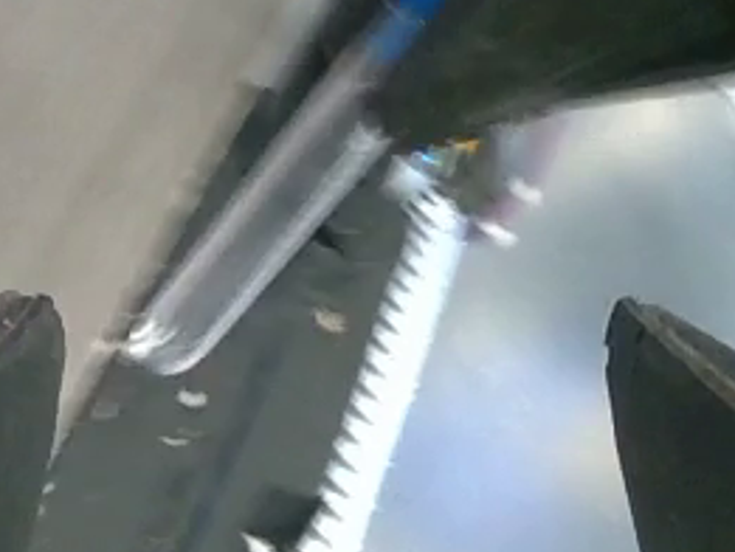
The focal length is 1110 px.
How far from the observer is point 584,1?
0.155 metres

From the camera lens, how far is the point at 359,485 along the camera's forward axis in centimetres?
44.6

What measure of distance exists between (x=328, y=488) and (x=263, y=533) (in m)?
0.036

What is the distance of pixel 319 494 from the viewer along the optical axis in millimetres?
430

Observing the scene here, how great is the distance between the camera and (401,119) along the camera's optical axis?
6.34 inches

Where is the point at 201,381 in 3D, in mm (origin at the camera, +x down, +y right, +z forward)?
(38, -60, 404)

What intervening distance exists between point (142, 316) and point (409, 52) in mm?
249

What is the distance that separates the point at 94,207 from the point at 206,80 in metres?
0.081

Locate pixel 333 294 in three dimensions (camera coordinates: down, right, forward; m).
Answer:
(0.007, -0.014, 0.460)

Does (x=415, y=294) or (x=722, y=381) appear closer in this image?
(x=722, y=381)

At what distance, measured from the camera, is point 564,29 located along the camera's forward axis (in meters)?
0.157

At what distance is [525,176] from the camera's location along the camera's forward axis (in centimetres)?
57.8

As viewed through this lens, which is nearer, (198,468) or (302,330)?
(198,468)

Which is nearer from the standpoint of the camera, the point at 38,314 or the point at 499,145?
the point at 38,314

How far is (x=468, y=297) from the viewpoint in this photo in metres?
0.524

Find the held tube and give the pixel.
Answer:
[274, 192]

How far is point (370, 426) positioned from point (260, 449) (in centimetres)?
5.9

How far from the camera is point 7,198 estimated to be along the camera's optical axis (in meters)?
0.364
